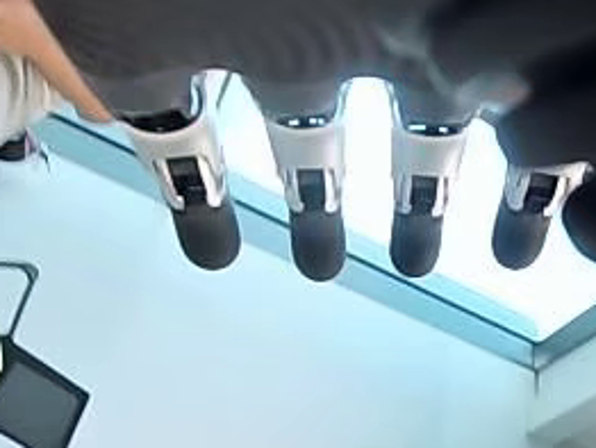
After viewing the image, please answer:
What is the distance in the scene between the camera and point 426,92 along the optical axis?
12.0 cm

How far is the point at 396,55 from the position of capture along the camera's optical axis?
9.0 centimetres

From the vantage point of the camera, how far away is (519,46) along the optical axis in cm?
6.8

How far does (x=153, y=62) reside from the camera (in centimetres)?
10.2

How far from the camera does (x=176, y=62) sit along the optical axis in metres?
0.101

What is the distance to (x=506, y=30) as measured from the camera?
0.223ft

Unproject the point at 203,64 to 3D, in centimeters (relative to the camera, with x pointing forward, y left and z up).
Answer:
(10.1, 1.2, 2.1)

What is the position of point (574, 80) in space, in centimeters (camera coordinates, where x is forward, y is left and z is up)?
(6.6, -2.8, 1.4)

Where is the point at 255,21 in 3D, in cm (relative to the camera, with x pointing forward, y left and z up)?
(9.1, 0.4, 2.5)

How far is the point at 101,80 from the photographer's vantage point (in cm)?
11.1

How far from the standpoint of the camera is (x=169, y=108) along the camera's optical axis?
0.117m

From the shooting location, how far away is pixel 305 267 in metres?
0.212
